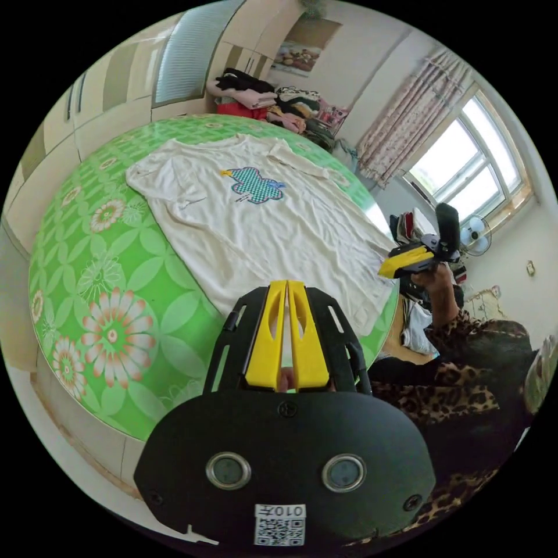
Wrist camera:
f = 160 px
Between the spot at x=145, y=354 and the spot at x=355, y=231, which is nearer the lens?
Answer: That would be the spot at x=145, y=354.
Checking: how far is the spot at x=332, y=172 from my camera right now?
Answer: Roughly 527 mm from the viewpoint.
From this vantage point, how far off is the spot at x=228, y=190?
Answer: The depth is 298 mm.
Let me check the distance from the spot at x=355, y=231 to the spot at x=360, y=235.
Answer: 17 mm
does the spot at x=218, y=311 exceed 400 mm in distance from the camera
Yes or no?
Answer: No
Please tell me the depth of the spot at x=255, y=242 as seen from the camera.
Answer: About 268 mm from the camera.
Not the pixel distance, the real one: how far is the spot at x=332, y=172 from the spot at x=255, y=242?
Answer: roughly 508 mm
How long would a straight line from the spot at x=218, y=311 to the spot at x=145, y=354 be?
Answer: 113 mm or so.
